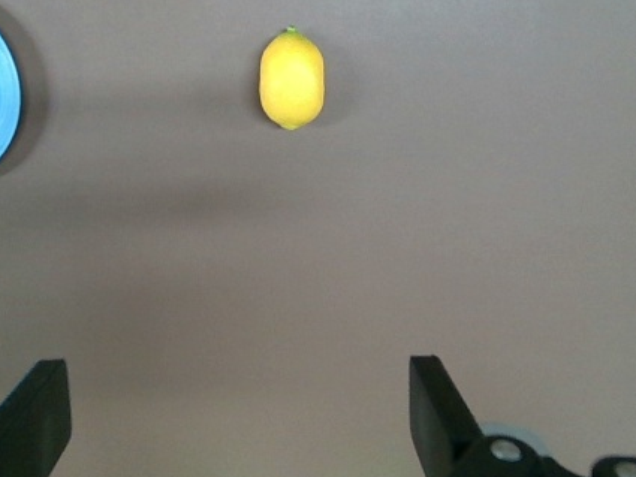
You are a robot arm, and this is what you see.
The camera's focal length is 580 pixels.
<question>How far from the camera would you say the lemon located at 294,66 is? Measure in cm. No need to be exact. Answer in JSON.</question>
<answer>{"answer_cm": 50}</answer>
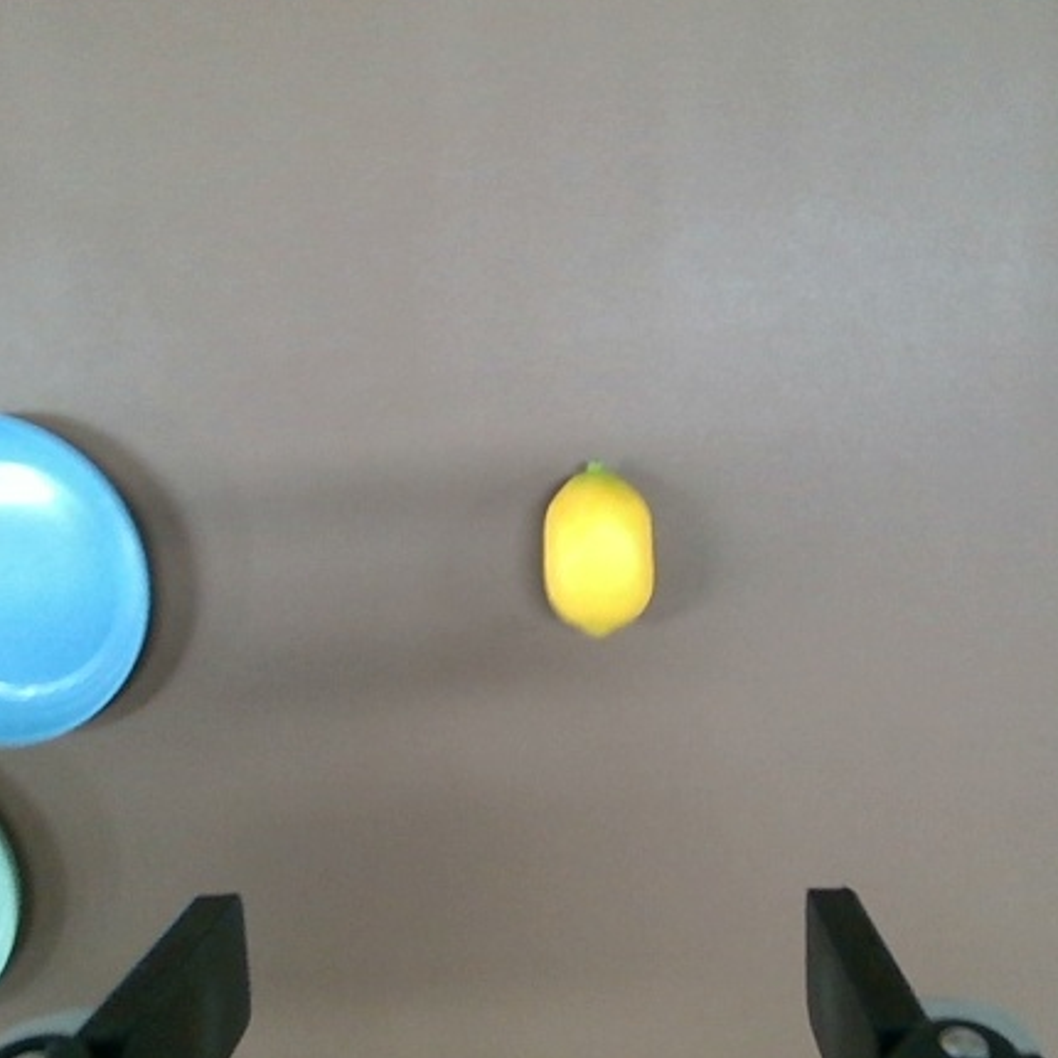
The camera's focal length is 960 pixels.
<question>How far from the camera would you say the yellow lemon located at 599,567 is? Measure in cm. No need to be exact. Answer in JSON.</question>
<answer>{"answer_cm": 48}</answer>
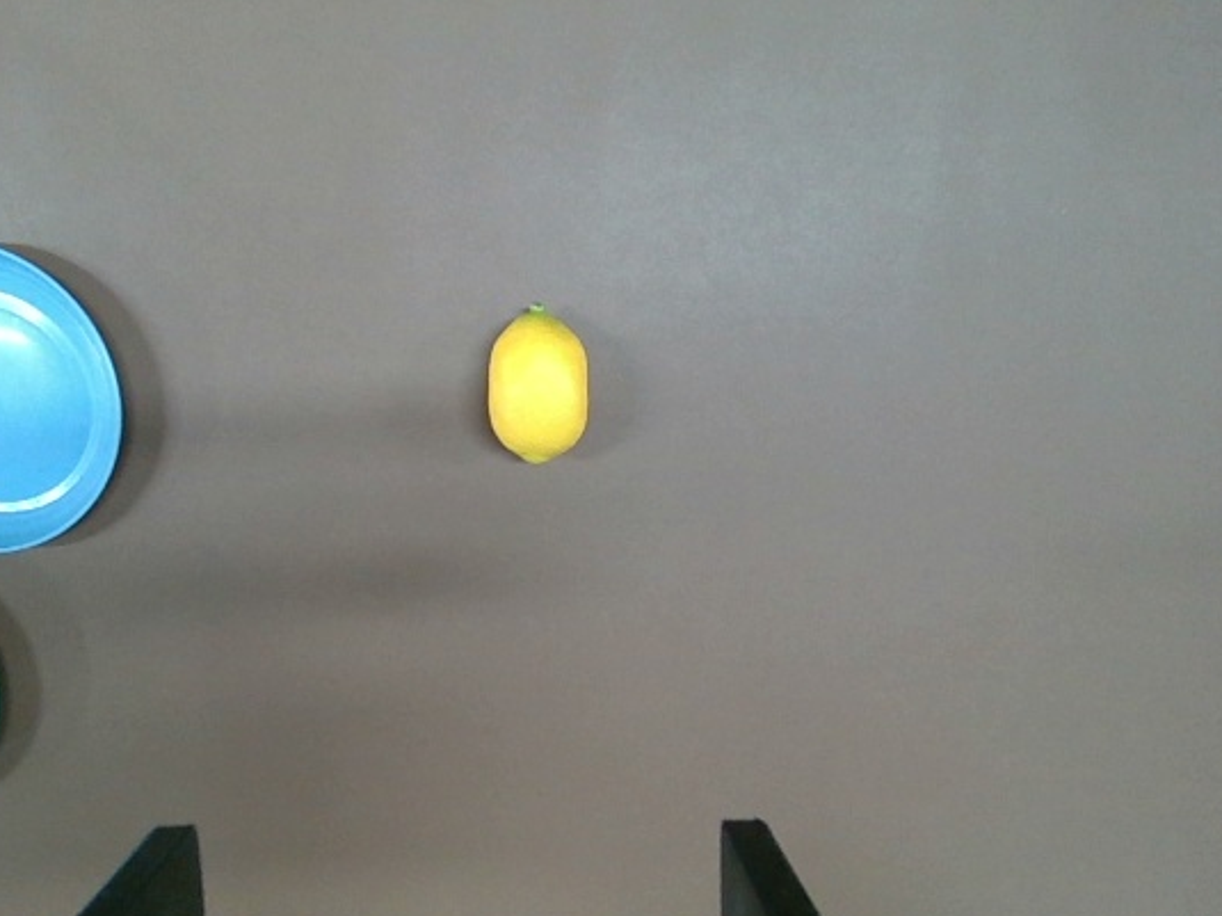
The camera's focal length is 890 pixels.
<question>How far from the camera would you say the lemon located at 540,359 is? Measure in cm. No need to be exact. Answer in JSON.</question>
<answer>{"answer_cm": 49}</answer>
